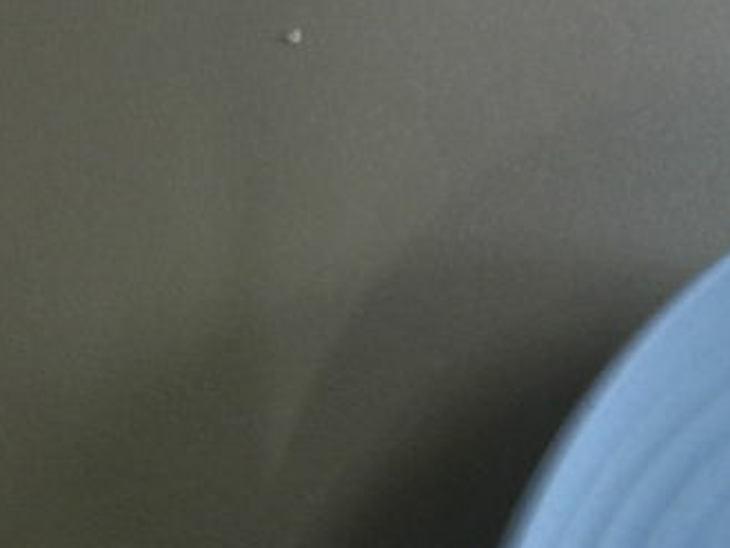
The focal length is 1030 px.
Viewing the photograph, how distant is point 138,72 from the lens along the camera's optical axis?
172 mm

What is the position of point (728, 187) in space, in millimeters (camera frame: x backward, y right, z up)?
(-215, 75, 18)

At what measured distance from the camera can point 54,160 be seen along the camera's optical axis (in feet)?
0.546

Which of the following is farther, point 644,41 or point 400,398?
point 644,41

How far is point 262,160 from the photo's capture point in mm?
179

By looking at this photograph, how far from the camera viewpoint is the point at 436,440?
186 mm

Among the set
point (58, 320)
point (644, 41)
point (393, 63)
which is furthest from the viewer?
point (644, 41)

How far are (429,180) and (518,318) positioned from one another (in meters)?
0.031

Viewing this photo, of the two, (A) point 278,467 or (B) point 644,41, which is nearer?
(A) point 278,467

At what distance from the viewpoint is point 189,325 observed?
172 millimetres

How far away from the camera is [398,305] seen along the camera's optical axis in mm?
186

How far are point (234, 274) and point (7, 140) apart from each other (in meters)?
0.042

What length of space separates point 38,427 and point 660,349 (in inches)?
4.03

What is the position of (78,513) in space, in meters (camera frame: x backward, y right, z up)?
(-0.163, -0.046, -0.038)

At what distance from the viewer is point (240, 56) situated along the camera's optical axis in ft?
0.587

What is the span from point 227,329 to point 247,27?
0.171ft

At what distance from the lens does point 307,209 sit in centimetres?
18.1

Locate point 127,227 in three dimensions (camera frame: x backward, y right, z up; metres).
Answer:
(-0.170, -0.039, 0.008)

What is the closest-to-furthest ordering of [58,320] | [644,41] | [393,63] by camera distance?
1. [58,320]
2. [393,63]
3. [644,41]

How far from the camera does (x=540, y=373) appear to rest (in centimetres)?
19.5

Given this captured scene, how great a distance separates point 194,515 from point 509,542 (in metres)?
0.053

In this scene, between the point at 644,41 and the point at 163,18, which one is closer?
the point at 163,18
